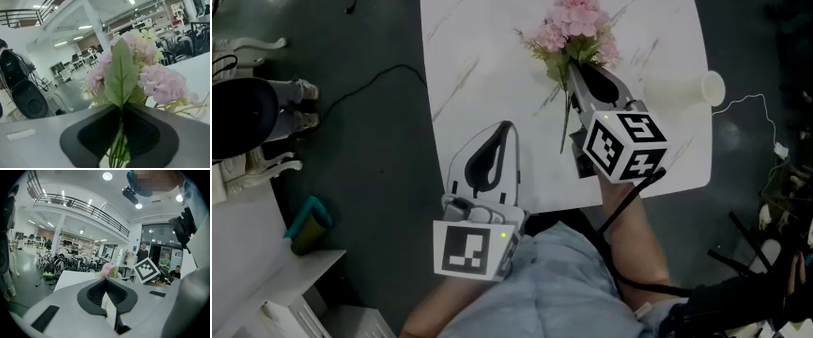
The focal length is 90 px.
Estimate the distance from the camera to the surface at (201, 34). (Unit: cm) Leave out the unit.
116.2
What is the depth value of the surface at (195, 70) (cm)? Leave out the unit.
26.1
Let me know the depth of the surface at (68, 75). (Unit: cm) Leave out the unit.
519.1
